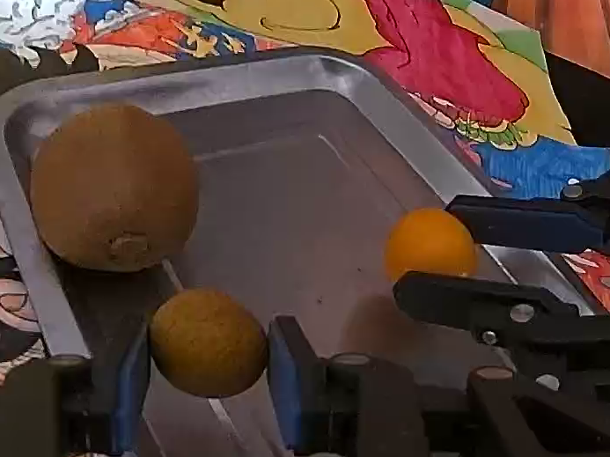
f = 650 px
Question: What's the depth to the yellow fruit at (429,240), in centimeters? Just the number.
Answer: 20.8

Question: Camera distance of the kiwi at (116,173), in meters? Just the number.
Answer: 0.202

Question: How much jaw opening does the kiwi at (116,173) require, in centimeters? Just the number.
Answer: 5.5

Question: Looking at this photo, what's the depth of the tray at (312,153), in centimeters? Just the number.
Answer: 29.2

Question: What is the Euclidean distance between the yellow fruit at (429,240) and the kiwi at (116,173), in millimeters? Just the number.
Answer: 105

